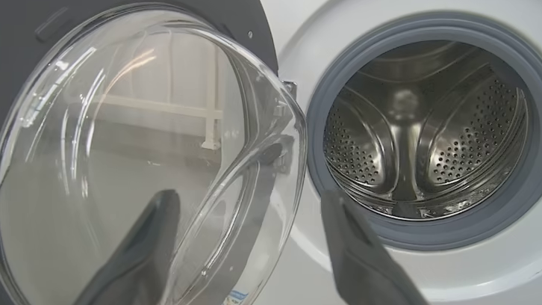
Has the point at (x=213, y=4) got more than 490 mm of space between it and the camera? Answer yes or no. No
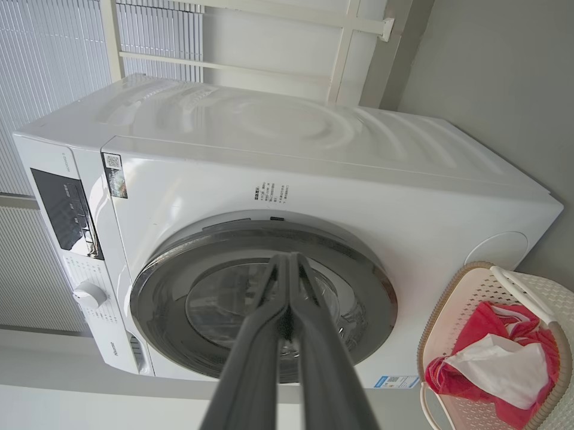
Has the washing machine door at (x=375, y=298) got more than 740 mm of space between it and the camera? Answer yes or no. No
